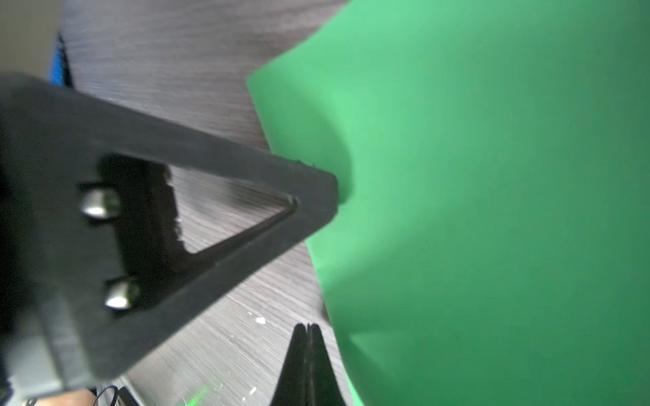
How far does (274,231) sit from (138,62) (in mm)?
140

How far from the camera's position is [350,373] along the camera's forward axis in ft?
0.334

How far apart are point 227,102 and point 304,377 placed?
105 mm

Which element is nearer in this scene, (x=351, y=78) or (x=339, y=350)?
(x=351, y=78)

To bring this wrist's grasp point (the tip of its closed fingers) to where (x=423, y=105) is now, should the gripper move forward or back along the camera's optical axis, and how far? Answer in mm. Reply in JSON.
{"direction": "back", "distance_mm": 36}

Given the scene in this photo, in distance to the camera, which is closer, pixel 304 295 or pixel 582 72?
pixel 582 72

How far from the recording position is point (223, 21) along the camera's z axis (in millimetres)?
94

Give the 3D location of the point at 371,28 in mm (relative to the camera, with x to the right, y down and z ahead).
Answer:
(16, -44, 60)

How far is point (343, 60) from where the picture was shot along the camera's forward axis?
0.067m

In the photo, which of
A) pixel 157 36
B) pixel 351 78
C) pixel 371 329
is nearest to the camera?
pixel 351 78

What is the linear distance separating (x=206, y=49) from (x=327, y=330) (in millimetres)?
131

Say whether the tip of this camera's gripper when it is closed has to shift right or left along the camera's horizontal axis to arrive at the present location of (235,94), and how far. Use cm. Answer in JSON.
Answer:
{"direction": "left", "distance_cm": 3.2}

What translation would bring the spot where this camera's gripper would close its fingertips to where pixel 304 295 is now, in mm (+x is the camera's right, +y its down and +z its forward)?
(-2, -11, 11)

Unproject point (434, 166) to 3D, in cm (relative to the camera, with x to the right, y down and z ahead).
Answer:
(3.2, -1.0, 6.0)

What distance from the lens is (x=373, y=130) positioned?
65mm

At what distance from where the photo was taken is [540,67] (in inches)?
1.90

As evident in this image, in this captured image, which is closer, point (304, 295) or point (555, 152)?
point (555, 152)

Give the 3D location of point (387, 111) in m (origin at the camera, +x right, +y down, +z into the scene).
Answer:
(0.021, -0.024, 0.062)

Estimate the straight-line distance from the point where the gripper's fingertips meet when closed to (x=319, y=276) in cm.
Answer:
2.2

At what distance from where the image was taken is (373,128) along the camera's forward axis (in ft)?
0.215

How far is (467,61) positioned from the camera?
5.3 cm

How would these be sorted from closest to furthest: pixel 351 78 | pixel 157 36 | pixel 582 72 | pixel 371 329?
pixel 582 72 < pixel 351 78 < pixel 371 329 < pixel 157 36

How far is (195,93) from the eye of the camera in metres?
0.113

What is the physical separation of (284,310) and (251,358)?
51 mm

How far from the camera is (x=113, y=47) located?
144 mm

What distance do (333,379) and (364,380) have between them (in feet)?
0.145
